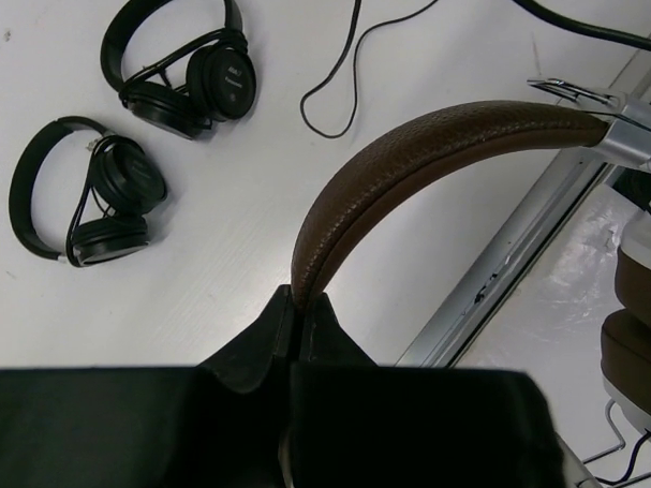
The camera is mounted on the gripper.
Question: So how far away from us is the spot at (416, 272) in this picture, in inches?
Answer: Approximately 16.0 in.

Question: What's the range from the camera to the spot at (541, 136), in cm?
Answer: Approximately 10.7 cm.

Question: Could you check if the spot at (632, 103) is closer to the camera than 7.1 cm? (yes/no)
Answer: No.

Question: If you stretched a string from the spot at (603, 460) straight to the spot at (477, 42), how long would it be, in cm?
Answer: Approximately 40.5 cm.

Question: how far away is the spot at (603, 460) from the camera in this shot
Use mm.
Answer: Approximately 375 mm.

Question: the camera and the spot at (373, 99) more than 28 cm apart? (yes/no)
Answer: Yes.

